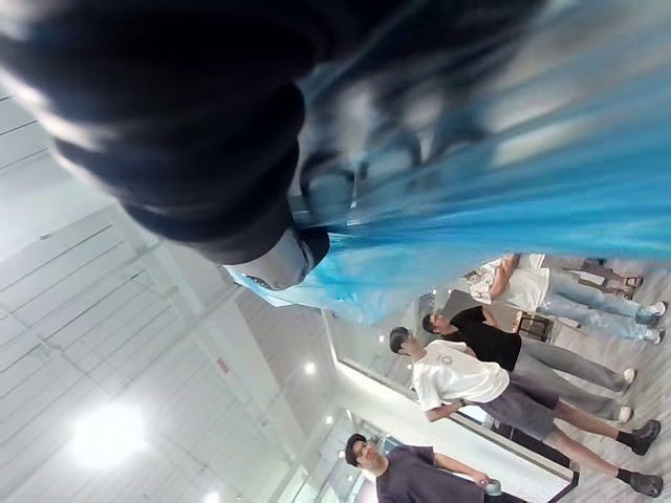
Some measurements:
Operator: how far apart the spot at pixel column 342, row 183 and the spot at pixel column 591, row 42
Use inches.
Robot: 2.5 inches
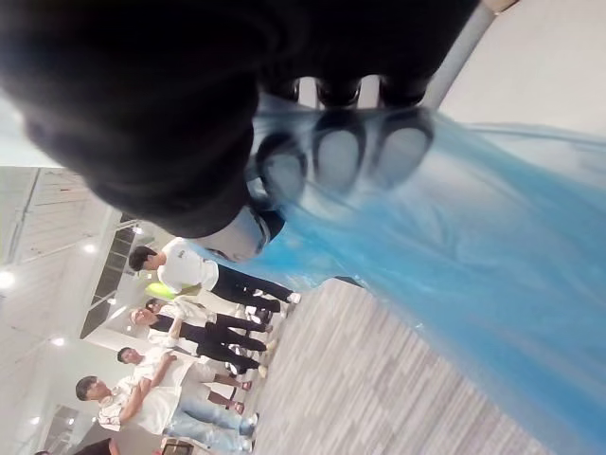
Operator: how far apart the spot at pixel column 223, row 162 and the spot at pixel column 588, row 330
Use inches.
Robot: 7.3 inches
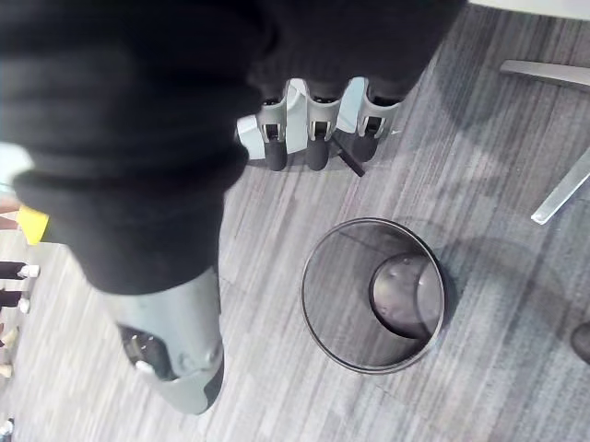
Operator: how far apart the spot at pixel column 446, row 196 and the spot at pixel column 238, row 378
Use inches.
Robot: 30.5 inches
